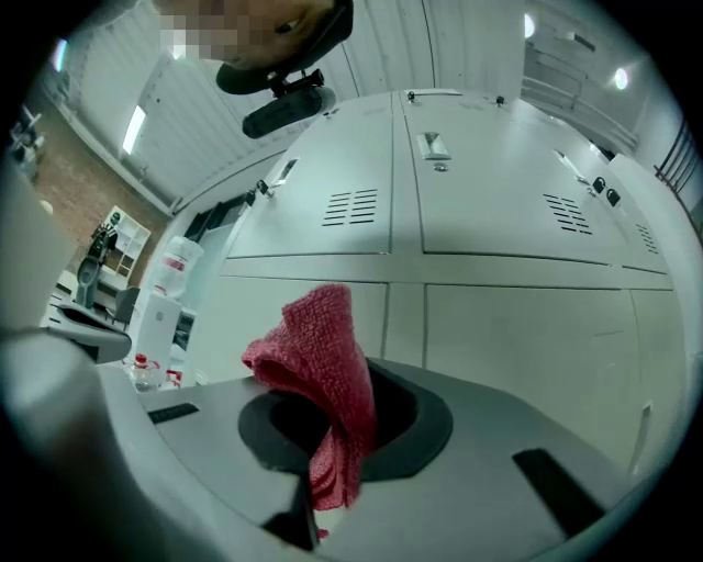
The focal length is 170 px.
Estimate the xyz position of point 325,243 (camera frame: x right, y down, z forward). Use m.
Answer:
(-0.030, -0.040, 0.183)

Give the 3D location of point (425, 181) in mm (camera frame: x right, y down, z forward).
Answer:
(93, -123, 183)

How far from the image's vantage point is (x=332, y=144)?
307 millimetres

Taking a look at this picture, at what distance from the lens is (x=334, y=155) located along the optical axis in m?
0.28

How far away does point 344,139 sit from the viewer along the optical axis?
302 mm

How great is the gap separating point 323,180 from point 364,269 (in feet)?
0.60

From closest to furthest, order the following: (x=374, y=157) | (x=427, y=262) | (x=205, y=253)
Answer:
(x=427, y=262) → (x=374, y=157) → (x=205, y=253)

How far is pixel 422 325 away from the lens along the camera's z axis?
0.12m

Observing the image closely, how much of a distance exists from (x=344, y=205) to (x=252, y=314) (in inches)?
6.84

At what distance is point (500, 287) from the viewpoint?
0.11m

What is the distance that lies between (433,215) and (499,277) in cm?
8.8

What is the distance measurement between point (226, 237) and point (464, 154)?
2354 millimetres

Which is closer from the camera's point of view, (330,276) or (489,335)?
(489,335)

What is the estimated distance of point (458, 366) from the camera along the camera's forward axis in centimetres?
10.0

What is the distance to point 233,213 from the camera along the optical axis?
83.20 inches

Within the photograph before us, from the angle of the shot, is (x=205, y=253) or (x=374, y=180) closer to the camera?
(x=374, y=180)

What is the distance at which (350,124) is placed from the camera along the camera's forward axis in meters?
0.34
